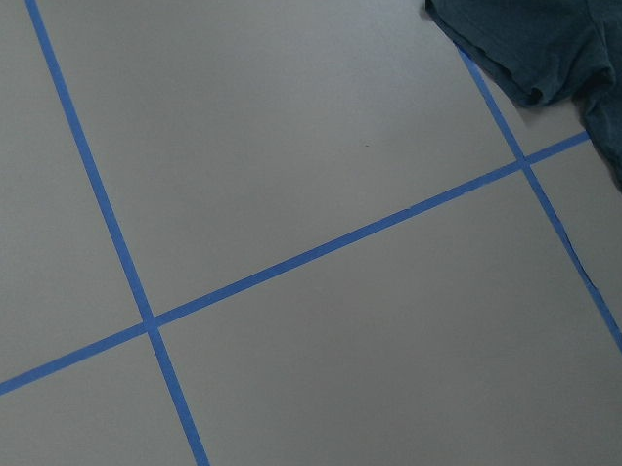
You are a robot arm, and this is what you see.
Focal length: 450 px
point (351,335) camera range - 0.426 metres
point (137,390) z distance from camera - 0.405 metres
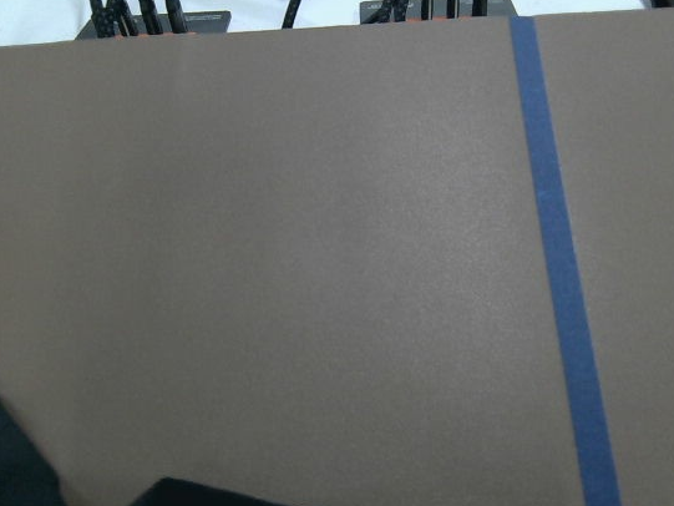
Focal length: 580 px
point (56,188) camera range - 0.218 metres
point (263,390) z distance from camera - 0.181 metres
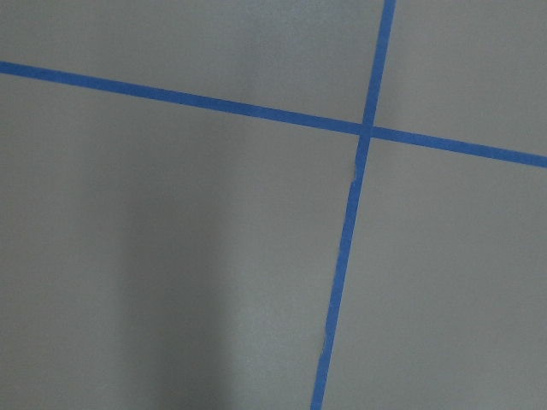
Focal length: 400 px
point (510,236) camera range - 0.357 metres
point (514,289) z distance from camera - 0.360 metres
